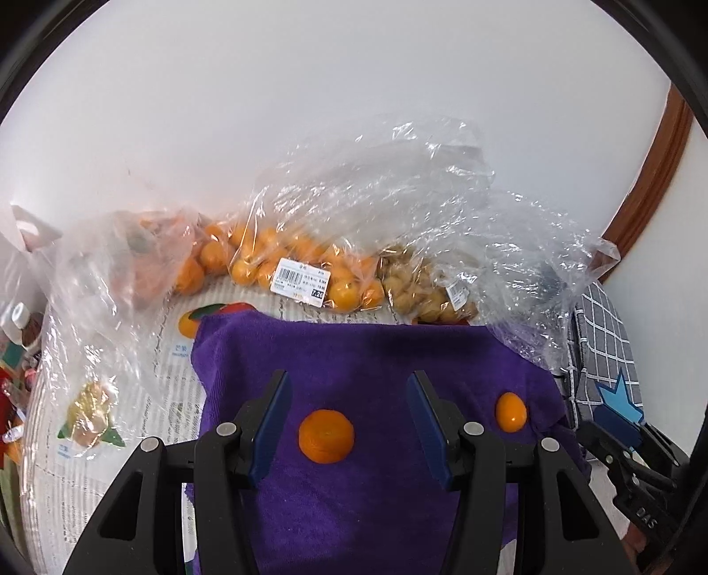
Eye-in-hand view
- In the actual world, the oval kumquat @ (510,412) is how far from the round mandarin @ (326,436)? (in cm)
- Approx. 17.4 cm.
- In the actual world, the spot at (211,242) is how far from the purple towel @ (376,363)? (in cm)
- Approx. 22.3 cm.
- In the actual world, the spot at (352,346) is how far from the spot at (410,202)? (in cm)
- Approx. 17.3 cm.
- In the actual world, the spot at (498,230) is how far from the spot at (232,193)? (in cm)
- Approx. 30.7 cm.
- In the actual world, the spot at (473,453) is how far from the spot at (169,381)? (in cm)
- Approx. 23.7 cm.
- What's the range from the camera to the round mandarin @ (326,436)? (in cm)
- Approx. 17.2 cm.
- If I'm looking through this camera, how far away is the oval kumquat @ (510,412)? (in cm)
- Approx. 21.3 cm.
